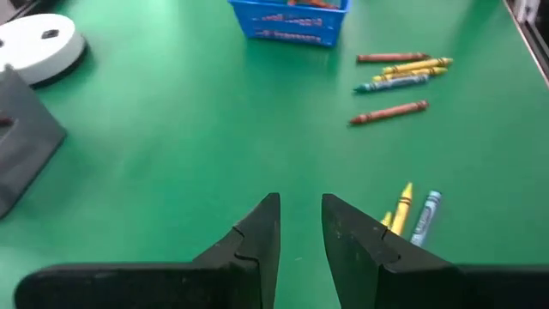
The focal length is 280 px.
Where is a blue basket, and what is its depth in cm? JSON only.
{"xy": [302, 24], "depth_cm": 34.8}
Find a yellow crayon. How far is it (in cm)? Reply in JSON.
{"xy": [401, 214], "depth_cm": 23.4}
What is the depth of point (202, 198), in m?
0.256
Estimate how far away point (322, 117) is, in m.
0.305
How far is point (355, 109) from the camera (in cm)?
30.8
